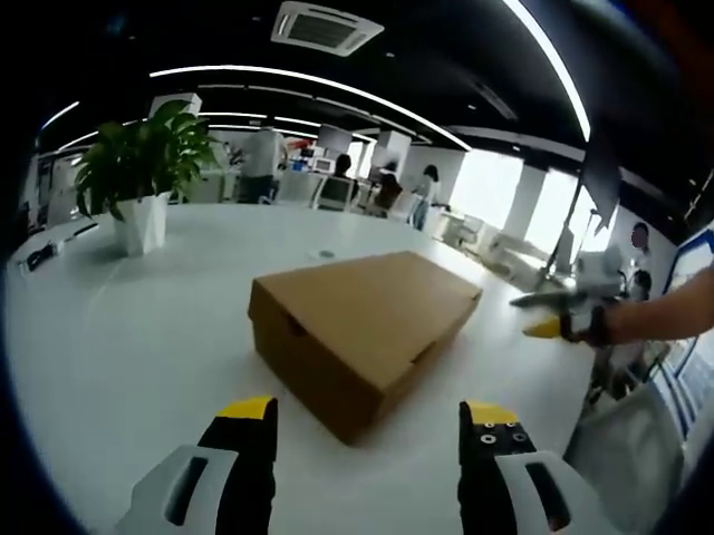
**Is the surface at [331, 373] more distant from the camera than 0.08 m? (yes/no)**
yes

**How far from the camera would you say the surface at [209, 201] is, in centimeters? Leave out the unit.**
231.7

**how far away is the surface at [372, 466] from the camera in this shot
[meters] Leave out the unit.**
0.164

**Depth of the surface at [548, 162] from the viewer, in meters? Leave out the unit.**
2.983

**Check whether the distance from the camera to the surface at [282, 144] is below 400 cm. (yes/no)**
yes

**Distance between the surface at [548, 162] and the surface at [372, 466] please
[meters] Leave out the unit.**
5.140

